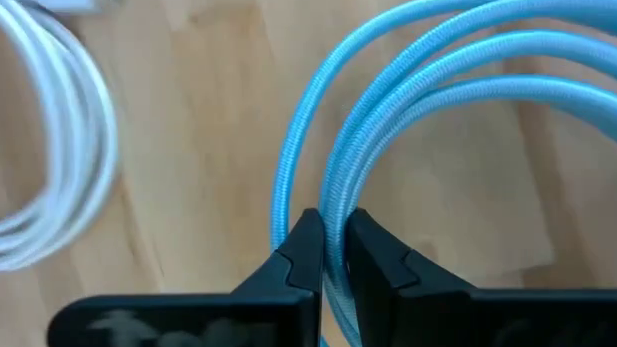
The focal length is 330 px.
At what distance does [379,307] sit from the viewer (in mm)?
76

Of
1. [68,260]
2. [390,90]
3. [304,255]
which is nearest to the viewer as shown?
[304,255]

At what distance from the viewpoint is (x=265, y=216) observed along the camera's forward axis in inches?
5.80

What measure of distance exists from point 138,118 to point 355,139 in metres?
0.11

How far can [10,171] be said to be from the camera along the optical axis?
0.563 feet

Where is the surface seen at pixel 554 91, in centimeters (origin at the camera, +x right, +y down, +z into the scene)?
(8.1, -2.7, 10.5)

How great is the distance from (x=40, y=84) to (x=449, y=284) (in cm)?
17.6

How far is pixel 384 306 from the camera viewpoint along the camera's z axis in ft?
0.24

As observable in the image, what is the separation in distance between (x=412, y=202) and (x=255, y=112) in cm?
7.8

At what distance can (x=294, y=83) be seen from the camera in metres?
0.14

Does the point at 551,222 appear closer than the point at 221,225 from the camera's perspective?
Yes

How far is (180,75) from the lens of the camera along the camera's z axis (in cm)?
15.0

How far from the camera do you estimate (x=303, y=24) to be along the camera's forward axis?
0.14 meters

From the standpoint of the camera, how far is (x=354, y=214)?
0.335ft

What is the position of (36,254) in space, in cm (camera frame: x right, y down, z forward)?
(-13.5, 4.0, 16.1)

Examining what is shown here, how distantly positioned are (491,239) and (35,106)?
22.6 cm

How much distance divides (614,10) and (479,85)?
42 millimetres

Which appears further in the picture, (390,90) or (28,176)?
(28,176)

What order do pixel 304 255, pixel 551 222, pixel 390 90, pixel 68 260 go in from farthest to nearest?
pixel 68 260
pixel 551 222
pixel 390 90
pixel 304 255

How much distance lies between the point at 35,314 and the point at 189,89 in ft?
0.49

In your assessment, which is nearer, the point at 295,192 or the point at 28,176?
the point at 295,192

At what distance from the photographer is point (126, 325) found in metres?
0.04

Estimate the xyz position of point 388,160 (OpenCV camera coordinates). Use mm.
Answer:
(33, -5, 136)
